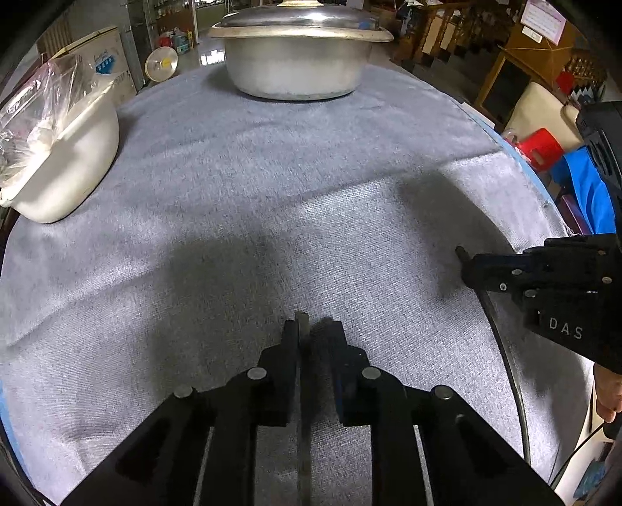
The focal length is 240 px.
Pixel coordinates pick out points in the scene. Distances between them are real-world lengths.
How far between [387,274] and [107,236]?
0.214 m

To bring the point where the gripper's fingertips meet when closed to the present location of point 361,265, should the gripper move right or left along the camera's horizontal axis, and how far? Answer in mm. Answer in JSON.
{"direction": "right", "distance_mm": 32}

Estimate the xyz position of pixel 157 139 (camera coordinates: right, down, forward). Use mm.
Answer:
(-162, -136, 188)

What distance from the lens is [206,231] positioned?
147 mm

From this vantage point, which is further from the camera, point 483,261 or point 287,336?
point 483,261

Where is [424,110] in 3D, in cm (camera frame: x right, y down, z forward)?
(15.8, -21.8, 25.1)

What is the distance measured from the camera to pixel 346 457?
0.100 meters

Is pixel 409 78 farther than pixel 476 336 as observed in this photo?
Yes

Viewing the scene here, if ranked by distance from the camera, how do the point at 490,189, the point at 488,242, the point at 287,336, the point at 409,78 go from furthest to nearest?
the point at 409,78, the point at 490,189, the point at 488,242, the point at 287,336

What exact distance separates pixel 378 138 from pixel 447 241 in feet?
0.392

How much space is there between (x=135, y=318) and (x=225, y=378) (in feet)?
0.233

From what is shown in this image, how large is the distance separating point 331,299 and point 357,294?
0.053ft

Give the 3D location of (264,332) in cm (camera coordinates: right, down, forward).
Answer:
(-2.5, 3.5, 12.5)

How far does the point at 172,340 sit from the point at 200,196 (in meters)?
0.103

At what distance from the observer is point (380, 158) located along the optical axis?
0.189 metres

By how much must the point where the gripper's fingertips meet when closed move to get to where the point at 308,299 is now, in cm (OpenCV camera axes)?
(-0.1, -1.7, 0.4)

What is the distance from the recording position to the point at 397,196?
0.172 m

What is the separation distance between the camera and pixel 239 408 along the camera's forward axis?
0.062 metres

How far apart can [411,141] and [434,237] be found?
119 mm

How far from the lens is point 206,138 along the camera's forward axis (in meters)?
0.187

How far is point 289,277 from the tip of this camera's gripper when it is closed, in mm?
32

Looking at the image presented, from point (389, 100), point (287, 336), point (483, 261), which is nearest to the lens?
point (287, 336)

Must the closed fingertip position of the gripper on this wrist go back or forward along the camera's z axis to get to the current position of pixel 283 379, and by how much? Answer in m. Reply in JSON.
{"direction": "back", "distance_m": 0.051}

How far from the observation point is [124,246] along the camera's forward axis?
13.8 centimetres

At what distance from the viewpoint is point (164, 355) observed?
0.373 ft

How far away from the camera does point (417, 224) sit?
16.3cm

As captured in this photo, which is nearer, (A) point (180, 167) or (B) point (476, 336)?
(B) point (476, 336)
